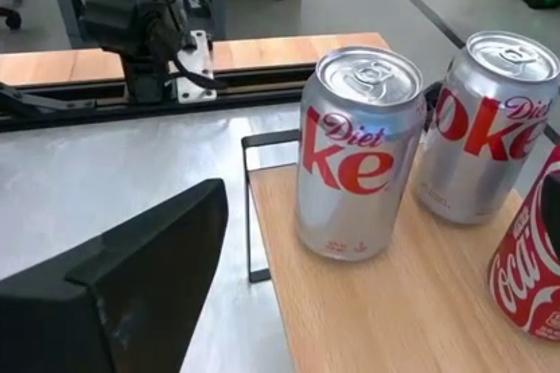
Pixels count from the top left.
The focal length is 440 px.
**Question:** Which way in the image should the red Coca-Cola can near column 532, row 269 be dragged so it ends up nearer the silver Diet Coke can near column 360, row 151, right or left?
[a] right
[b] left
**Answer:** b

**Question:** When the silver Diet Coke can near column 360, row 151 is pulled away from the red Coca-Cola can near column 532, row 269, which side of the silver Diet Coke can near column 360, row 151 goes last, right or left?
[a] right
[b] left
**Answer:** a

